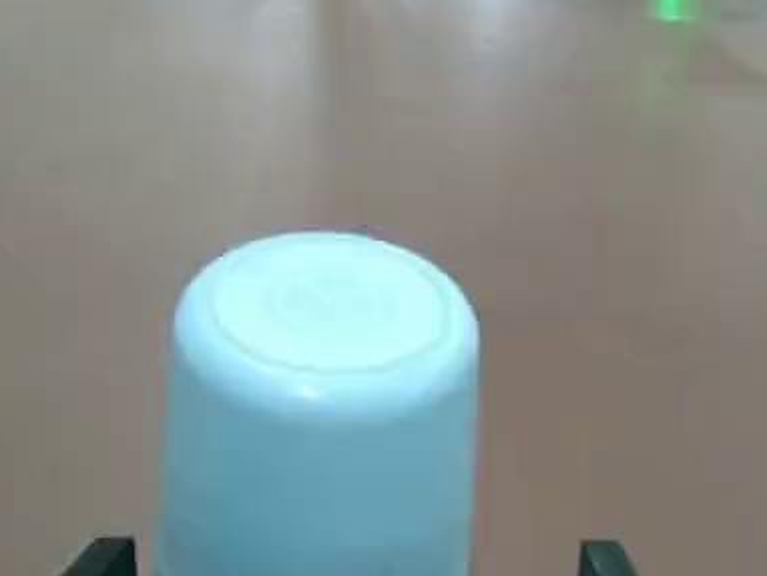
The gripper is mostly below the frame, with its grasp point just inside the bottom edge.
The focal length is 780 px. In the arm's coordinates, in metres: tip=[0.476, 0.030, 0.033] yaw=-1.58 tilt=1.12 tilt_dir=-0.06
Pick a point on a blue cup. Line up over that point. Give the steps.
Blue cup: at (324, 468)
Spot straight below the gripper: (361, 552)
Error right in the picture ≈ -0.008 m
Error up in the picture ≈ -0.009 m (as if seen from straight overhead; perspective puts the point's pixel above the landing spot)
Picture right, in the arm's axes = (cos(yaw), sin(yaw)) = (cos(-1.58), sin(-1.58)) = (-0.009, -1.000)
Picture up, in the arm's axes = (-sin(yaw), cos(yaw)) = (1.000, -0.009)
Move = error right × picture right + error up × picture up = -0.008 × (-0.009, -1.000) + (-0.009) × (1.000, -0.009) = (-0.009, 0.008) m
Target = tip + move = (0.476, 0.030) + (-0.009, 0.008) = (0.467, 0.038) m
Distance to move = √((-0.009)² + 0.008²) = 0.012 m
Lined up to begin with (within 0.02 m)? 0.012 < 0.02, so yes
